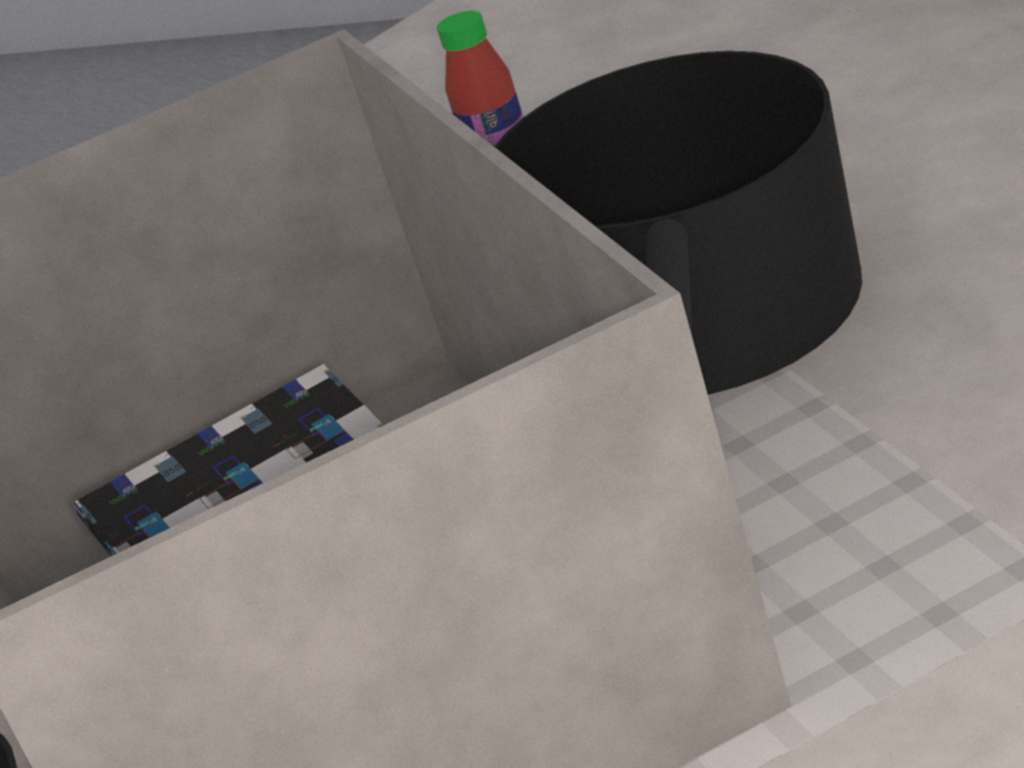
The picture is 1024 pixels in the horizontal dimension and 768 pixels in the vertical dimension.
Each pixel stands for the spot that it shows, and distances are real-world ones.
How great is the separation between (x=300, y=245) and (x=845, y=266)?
306 millimetres

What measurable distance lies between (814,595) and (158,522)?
33.4 cm

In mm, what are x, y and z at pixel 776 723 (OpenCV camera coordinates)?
(117, 150, 938)

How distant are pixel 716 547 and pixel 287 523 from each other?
0.193 m

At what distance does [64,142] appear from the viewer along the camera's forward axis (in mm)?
4194

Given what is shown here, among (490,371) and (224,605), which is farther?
(490,371)

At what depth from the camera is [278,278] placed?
3.936 feet

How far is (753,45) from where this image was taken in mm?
1531

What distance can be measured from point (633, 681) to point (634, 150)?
0.481 m

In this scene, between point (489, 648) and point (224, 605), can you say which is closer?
point (224, 605)

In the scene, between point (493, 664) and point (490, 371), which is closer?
point (493, 664)

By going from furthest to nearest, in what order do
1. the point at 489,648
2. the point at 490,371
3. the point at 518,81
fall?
the point at 518,81
the point at 490,371
the point at 489,648

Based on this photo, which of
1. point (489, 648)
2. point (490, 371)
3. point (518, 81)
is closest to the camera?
point (489, 648)

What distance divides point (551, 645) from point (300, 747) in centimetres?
11.1

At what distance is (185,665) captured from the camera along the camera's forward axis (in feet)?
2.654

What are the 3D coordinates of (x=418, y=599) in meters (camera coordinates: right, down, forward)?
(-0.037, 0.085, 0.840)

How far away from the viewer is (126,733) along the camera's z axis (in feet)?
2.659

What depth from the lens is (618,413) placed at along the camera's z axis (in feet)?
2.764

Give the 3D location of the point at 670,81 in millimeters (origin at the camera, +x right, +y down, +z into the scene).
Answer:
(95, -182, 1278)

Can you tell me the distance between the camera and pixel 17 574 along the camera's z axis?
1204mm

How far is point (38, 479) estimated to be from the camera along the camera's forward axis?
46.87 inches

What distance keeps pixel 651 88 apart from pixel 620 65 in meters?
0.289

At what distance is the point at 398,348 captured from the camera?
4.099 feet
